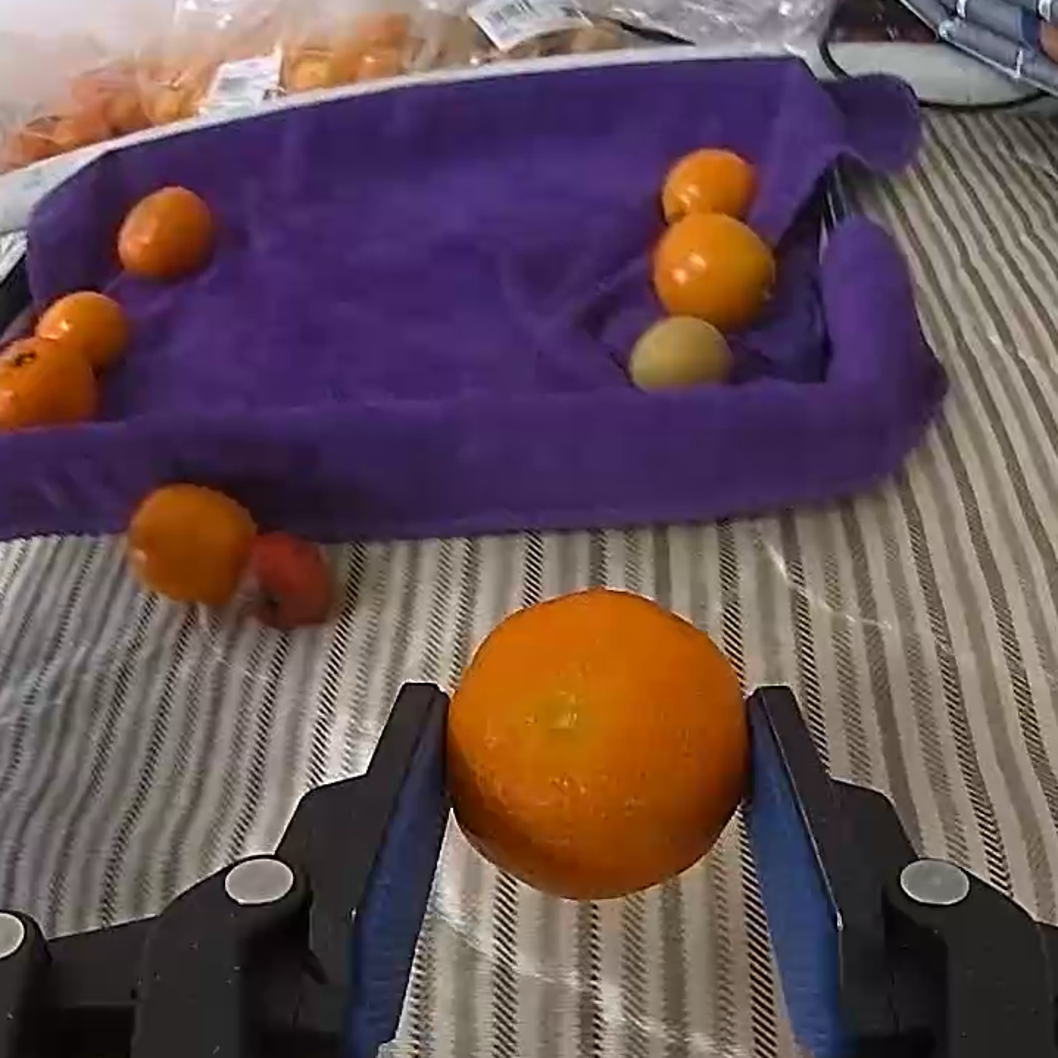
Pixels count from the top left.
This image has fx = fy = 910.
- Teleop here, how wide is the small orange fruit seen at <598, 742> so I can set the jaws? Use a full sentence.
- A gripper closing on the small orange fruit seen at <598, 742> needs an opening of about 0.037 m.
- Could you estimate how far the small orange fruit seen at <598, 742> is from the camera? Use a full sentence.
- The camera sees the small orange fruit seen at <598, 742> at a depth of 0.100 m.
